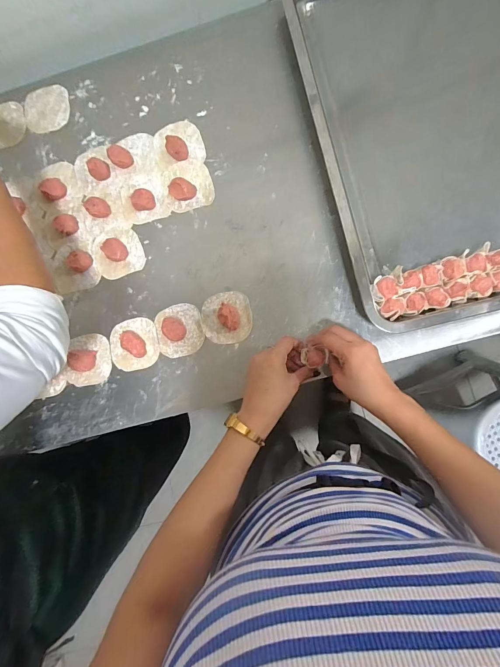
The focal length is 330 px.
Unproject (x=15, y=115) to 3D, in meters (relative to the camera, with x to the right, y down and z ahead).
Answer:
(-0.393, -0.366, 0.549)

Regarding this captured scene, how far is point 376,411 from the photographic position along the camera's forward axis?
0.381 meters

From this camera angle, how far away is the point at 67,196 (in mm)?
532

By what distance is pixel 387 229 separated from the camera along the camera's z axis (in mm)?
491

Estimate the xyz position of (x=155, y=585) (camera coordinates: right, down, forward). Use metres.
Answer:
(-0.085, 0.227, 0.295)

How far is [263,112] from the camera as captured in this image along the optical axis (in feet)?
1.712

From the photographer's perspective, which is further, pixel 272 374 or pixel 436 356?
pixel 436 356

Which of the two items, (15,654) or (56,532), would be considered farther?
(56,532)

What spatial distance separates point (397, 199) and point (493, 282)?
178 mm

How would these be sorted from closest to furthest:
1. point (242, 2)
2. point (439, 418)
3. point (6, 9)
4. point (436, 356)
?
1. point (6, 9)
2. point (242, 2)
3. point (439, 418)
4. point (436, 356)

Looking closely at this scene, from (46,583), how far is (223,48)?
0.812m

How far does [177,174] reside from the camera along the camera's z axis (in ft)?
1.709

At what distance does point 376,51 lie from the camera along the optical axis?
1.697ft

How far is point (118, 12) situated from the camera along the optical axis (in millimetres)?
509

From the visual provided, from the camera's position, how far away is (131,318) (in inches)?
20.34

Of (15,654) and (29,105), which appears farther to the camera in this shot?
(29,105)

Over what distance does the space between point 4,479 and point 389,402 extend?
1.706 ft

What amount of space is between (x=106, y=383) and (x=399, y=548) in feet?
1.436

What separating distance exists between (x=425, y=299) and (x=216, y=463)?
1.136ft

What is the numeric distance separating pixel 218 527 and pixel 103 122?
623mm

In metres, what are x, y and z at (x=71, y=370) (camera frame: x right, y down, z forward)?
(-0.279, 0.058, 0.512)

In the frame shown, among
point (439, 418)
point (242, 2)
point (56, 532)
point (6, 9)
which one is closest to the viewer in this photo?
point (56, 532)

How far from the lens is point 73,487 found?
510mm
